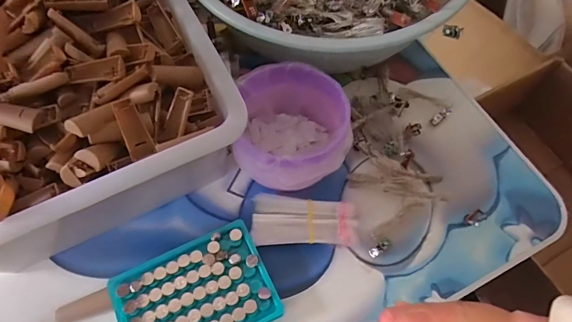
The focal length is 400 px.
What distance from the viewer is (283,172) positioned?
1.097ft

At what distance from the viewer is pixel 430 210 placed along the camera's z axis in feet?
1.311

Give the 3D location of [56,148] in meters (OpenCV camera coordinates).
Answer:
(-0.180, -0.010, 0.310)

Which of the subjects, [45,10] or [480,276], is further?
[480,276]

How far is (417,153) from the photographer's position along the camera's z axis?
1.441ft

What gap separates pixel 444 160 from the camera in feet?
1.417

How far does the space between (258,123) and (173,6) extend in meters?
0.141

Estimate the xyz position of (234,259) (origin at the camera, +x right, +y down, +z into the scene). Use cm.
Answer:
(-4.7, 9.0, 36.1)

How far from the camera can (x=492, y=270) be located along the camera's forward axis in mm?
378

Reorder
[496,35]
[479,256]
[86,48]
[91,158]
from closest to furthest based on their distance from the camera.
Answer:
[91,158]
[86,48]
[479,256]
[496,35]

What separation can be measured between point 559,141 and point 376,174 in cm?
48.1

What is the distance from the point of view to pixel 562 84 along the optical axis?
64.2cm

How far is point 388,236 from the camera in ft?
1.279

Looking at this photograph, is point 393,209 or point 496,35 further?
point 496,35

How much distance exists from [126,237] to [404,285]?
0.901 feet

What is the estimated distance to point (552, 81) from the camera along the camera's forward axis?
0.655m

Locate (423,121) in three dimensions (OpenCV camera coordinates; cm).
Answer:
(15.7, -4.5, 45.2)

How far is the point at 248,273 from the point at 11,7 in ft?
0.988

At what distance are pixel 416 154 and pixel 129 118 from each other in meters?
0.297

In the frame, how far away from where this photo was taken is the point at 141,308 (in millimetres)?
343

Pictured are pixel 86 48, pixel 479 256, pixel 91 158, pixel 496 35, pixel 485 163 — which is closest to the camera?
pixel 91 158

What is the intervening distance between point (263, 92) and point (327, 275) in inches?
7.44

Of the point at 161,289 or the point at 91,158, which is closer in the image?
the point at 91,158
